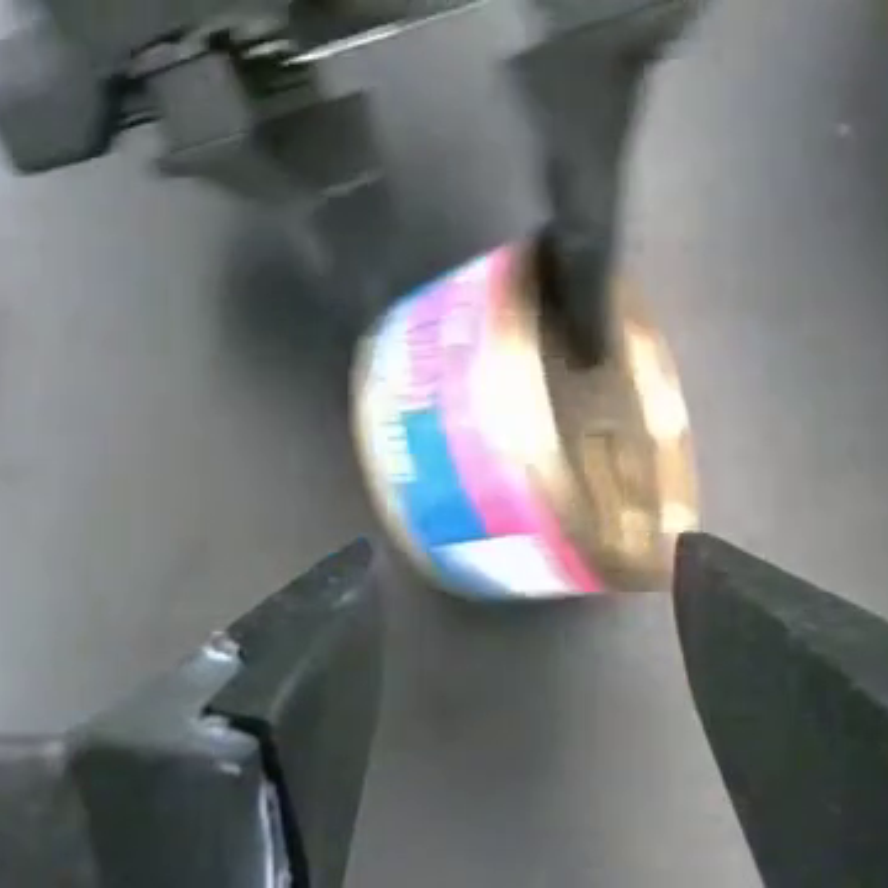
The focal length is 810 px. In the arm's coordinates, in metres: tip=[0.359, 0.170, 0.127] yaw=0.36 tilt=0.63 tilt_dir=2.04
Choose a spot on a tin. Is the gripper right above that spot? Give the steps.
Tin: at (519, 457)
Going straight down, the gripper lands at: (512, 623)
Gap right in the picture ≈ 0.002 m
Gap up in the picture ≈ 0.027 m
Picture right, in the arm's axes = (cos(yaw), sin(yaw)) = (cos(0.36), sin(0.36)) = (0.936, 0.352)
Picture up, in the arm's axes = (-sin(yaw), cos(yaw)) = (-0.352, 0.936)
Move = gap right × picture right + gap up × picture up = 0.002 × (0.936, 0.352) + 0.027 × (-0.352, 0.936) = (-0.008, 0.026) m
Target = tip + move = (0.359, 0.170) + (-0.008, 0.026) = (0.351, 0.196) m
Distance to move = √((-0.008)² + 0.026²) = 0.027 m
Lined up (within 0.02 m)? 0.027 ≥ 0.02, so no
